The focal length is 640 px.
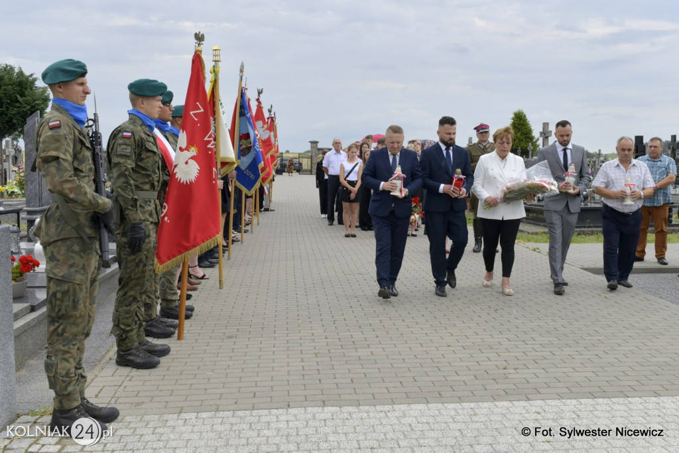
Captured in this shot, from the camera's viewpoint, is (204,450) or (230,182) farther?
(230,182)

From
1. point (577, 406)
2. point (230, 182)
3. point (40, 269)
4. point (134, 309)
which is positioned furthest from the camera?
point (230, 182)

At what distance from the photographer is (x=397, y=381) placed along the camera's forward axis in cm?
493

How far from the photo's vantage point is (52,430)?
3918mm

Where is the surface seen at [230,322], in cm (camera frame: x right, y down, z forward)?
(-116, 102, 680)

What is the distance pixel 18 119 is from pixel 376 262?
132 feet

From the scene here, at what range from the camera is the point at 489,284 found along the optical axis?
8766 mm

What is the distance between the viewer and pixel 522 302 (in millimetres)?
7844

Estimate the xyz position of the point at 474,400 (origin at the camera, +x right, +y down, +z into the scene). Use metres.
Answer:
(0.96, 1.24, 4.55)

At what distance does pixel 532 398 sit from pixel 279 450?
1.94m

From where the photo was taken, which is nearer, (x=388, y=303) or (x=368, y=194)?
(x=388, y=303)

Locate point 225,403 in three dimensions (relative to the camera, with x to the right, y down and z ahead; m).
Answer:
(-0.79, 1.24, 4.45)

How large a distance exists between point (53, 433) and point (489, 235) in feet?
19.5

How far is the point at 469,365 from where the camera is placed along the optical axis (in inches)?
210

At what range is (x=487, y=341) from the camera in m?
6.11

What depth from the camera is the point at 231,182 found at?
445 inches

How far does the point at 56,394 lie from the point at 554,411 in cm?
325

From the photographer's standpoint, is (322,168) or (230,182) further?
(322,168)

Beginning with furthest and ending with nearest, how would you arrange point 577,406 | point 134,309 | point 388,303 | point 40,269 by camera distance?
point 388,303
point 40,269
point 134,309
point 577,406

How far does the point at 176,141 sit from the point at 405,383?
3535mm

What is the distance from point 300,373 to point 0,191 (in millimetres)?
14816

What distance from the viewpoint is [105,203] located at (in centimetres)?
400

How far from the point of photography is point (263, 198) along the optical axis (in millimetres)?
20188
